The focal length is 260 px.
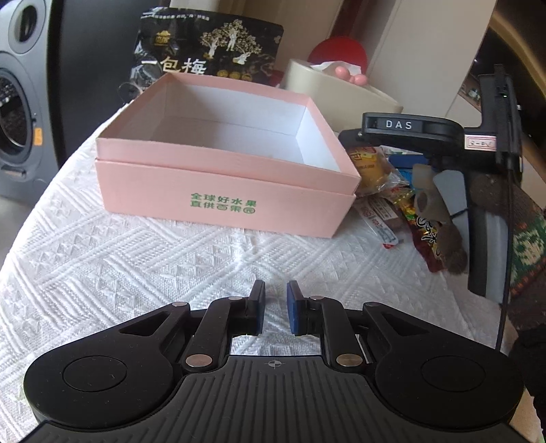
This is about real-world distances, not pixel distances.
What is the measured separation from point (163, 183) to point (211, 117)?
0.19 metres

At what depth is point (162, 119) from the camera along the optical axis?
0.961 feet

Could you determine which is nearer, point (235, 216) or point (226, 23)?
point (235, 216)

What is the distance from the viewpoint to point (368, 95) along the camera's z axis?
15.17 inches

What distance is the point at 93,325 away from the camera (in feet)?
0.38

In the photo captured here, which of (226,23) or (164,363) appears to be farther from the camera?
(226,23)

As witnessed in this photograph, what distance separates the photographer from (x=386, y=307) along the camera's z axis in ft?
0.30

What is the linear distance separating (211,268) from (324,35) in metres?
0.82

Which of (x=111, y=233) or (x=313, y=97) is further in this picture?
(x=313, y=97)

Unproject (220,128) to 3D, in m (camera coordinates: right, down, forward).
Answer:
(-0.070, -0.125, 0.312)

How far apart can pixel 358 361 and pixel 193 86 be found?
0.33m

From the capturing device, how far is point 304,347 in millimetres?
148

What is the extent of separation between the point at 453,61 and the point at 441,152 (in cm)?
104.5

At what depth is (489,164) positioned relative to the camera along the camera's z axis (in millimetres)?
125

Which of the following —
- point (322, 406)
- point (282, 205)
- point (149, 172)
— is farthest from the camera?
point (282, 205)

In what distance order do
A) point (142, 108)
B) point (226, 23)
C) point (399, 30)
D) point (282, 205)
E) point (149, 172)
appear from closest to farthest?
point (149, 172), point (282, 205), point (142, 108), point (226, 23), point (399, 30)

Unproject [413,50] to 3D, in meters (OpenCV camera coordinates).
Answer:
(0.547, -0.685, 0.713)

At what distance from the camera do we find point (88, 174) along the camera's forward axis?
0.645 ft

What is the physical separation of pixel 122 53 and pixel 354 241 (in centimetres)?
57.7

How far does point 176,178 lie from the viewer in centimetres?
16.1

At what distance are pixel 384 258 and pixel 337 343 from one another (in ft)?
0.61

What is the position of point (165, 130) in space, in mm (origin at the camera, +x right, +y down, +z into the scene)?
(-133, -116, 279)

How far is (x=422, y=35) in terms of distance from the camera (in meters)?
0.66
